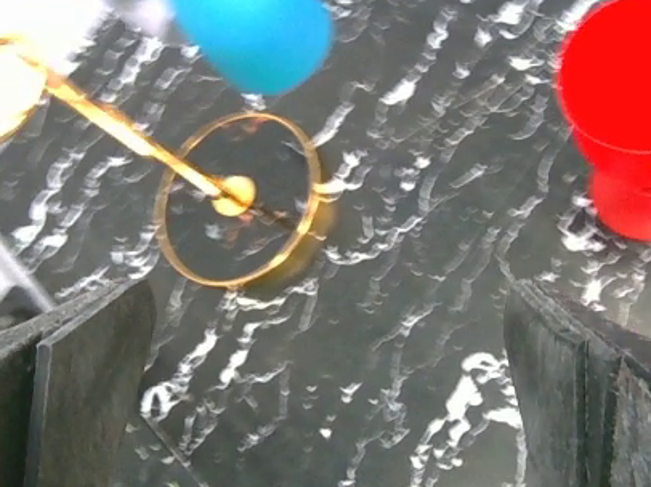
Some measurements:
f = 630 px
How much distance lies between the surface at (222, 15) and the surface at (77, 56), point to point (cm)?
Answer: 44.7
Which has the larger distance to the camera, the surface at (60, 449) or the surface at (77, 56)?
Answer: surface at (77, 56)
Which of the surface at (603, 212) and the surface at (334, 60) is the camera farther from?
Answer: surface at (334, 60)
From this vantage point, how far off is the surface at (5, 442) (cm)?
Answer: 9.0
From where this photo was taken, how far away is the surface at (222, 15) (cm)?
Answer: 33.6
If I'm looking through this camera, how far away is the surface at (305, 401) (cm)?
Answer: 47.9
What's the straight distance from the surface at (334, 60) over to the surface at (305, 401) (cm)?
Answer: 29.5
